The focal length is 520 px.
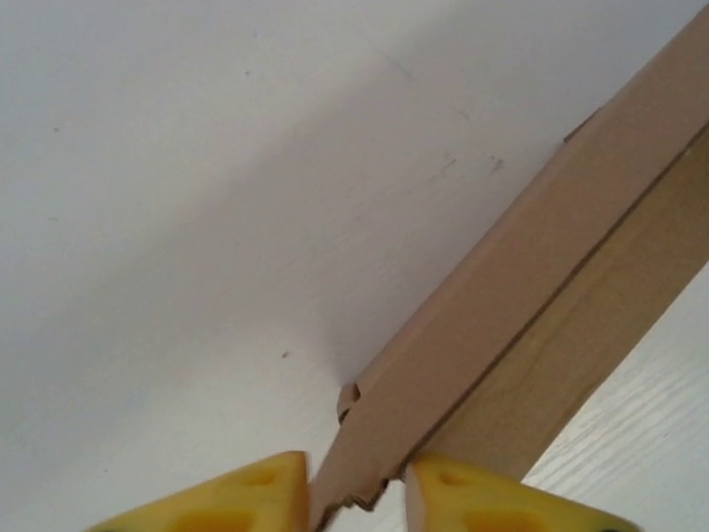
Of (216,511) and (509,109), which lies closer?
(216,511)

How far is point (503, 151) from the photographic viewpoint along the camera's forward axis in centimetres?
23.4

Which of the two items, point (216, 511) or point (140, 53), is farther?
point (140, 53)

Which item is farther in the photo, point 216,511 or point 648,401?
point 648,401

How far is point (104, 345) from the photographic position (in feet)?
0.708

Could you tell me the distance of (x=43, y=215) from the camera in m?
0.221

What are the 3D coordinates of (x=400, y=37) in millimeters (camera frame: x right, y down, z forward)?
(21, -104, 238)

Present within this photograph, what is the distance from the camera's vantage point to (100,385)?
0.214m

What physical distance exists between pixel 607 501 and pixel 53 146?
0.287 meters

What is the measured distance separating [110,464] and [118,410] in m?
0.022

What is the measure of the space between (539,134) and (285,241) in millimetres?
125

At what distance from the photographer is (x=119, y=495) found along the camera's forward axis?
0.685ft

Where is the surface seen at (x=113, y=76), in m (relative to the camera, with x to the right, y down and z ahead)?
(-0.107, -0.084, 0.229)

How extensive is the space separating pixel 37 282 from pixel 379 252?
5.79 inches

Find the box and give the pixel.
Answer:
[531,299]

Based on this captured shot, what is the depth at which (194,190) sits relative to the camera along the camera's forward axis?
0.739ft

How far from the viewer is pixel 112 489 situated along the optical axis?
0.209m

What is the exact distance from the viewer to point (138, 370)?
0.706 ft
